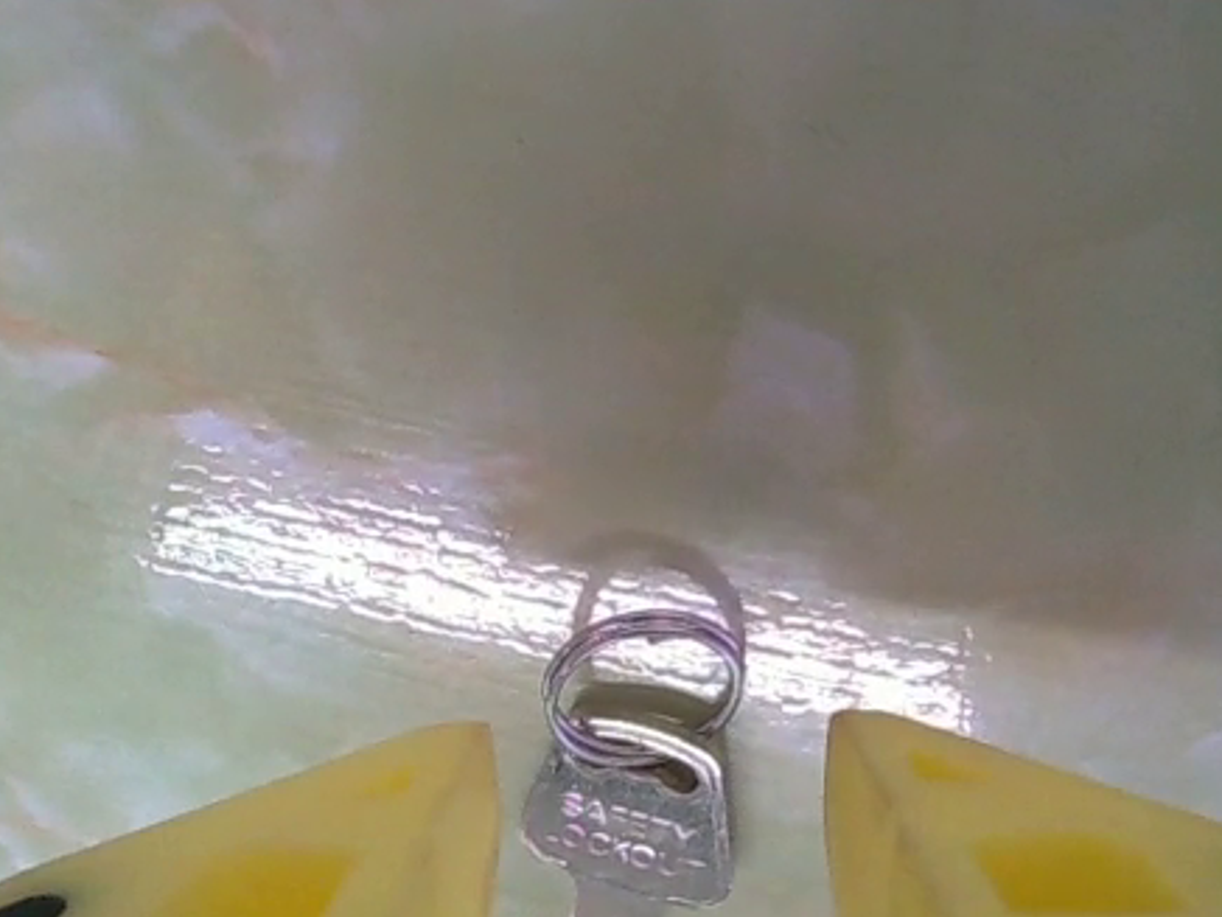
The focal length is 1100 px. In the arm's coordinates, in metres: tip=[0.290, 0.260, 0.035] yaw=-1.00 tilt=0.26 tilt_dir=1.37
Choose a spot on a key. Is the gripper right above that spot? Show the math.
Key: at (629, 817)
Where the gripper would land: (700, 636)
Error right in the picture ≈ -0.008 m
Error up in the picture ≈ -0.023 m
Picture right, in the arm's axes = (cos(yaw), sin(yaw)) = (cos(-1.00), sin(-1.00)) = (0.540, -0.841)
Picture up, in the arm's axes = (-sin(yaw), cos(yaw)) = (0.841, 0.540)
Move = error right · picture right + error up · picture up = -0.008 · (0.540, -0.841) + (-0.023) · (0.841, 0.540) = (-0.024, -0.006) m
Target = tip + move = (0.290, 0.260) + (-0.024, -0.006) = (0.266, 0.254) m
Length of the move = √((-0.024)² + (-0.006)²) = 0.025 m
Lined up (within 0.02 m)? 0.025 ≥ 0.02, so no
